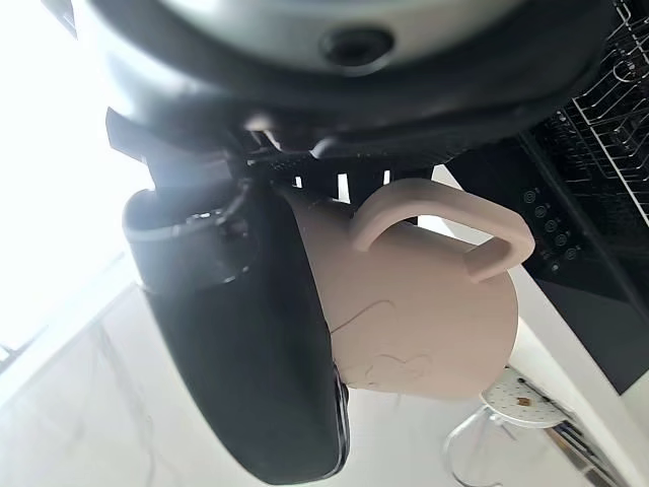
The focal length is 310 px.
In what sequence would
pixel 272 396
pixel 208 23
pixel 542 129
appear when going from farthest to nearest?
1. pixel 542 129
2. pixel 272 396
3. pixel 208 23

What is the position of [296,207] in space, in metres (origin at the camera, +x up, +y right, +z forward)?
(0.015, -0.009, 0.098)

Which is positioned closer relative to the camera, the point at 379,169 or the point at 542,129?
the point at 379,169

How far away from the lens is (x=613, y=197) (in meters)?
0.375

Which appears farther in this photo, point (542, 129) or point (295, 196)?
point (542, 129)

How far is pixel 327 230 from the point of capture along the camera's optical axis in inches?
3.78

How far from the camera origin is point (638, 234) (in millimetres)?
384

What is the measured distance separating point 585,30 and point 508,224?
0.225ft

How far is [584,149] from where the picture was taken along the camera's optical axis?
0.364 meters

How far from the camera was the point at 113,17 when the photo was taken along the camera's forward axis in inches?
1.49

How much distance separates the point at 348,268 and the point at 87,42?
75 mm

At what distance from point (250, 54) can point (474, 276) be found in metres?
0.101

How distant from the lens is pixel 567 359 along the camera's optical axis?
0.347 meters

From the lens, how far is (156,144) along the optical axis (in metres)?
0.053

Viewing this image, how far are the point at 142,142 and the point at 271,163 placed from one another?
0.072 ft

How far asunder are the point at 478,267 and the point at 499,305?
0.80 inches

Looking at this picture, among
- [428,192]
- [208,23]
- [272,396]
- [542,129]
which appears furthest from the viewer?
[542,129]

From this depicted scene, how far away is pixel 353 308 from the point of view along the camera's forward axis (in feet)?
0.319

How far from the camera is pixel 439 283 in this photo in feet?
0.348

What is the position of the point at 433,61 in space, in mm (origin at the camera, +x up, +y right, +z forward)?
(26, 15, 41)

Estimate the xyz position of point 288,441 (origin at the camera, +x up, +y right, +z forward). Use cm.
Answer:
(-4.7, -0.9, 7.6)

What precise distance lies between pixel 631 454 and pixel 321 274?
1.773 feet

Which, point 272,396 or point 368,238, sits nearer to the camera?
point 272,396
